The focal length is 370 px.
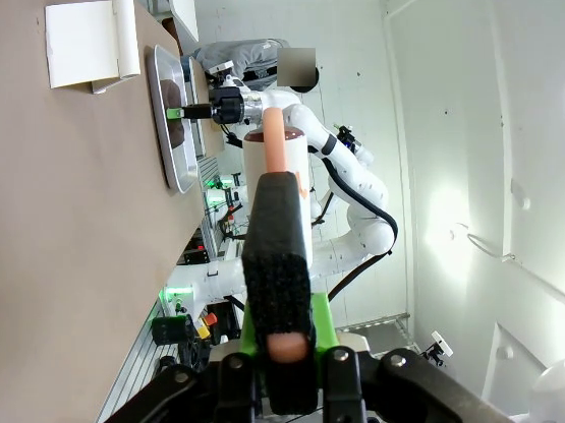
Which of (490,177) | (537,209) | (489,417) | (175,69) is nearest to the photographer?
(489,417)

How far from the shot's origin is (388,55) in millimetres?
3804

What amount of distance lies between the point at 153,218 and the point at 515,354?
2.990m

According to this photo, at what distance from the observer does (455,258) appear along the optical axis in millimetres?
3293

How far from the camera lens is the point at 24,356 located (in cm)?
24.1

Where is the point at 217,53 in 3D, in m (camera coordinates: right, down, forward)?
(-0.452, -1.095, 2.362)

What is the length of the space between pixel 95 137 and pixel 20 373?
0.334 metres

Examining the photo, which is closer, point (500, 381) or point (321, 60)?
point (500, 381)

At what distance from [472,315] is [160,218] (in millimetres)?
3238

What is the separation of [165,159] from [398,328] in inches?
183.20

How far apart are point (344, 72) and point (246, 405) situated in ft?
13.661

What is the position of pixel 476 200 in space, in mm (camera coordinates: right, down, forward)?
(1634, -100, 2802)

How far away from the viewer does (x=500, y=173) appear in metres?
2.412

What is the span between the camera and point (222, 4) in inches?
143.69

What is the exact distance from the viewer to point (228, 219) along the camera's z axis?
9.154 feet

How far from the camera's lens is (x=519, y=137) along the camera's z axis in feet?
7.043

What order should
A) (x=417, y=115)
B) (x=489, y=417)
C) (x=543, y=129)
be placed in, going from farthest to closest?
(x=417, y=115), (x=543, y=129), (x=489, y=417)

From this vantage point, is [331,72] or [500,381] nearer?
[500,381]

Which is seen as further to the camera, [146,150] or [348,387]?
[146,150]

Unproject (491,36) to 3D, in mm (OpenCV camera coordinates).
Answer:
(1483, -1275, 2137)

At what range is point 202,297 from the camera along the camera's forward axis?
1099 mm

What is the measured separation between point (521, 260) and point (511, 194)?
1.632 ft

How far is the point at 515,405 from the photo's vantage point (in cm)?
238.3
